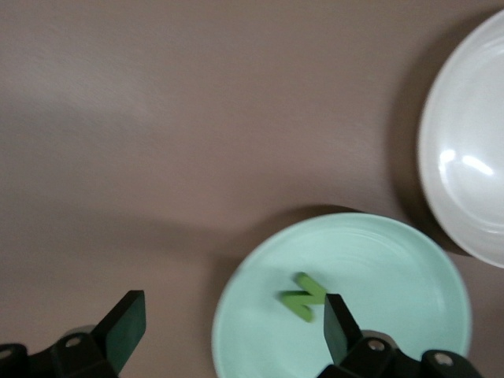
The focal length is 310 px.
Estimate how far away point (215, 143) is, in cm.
23.0
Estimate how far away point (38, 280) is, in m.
0.24
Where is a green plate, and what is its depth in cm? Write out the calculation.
Location: (393, 290)
Edges: (216, 310), (461, 276)
Size in pixels = sqrt((461 - 216)**2 + (310 - 276)**2) = 247 px
Physical size ~ 18.7 cm
Depth = focal length * physical size / size in pixels = 310 * 18.7 / 247 = 23.5 cm
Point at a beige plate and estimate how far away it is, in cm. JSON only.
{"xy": [464, 157], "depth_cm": 23.7}
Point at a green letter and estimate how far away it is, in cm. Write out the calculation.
Location: (304, 296)
Edges: (292, 311), (316, 282)
Size in pixels = sqrt((316 - 292)**2 + (311 - 282)**2) = 38 px
Physical size ~ 2.9 cm
Depth = focal length * physical size / size in pixels = 310 * 2.9 / 38 = 23.7 cm
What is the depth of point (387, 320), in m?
0.26
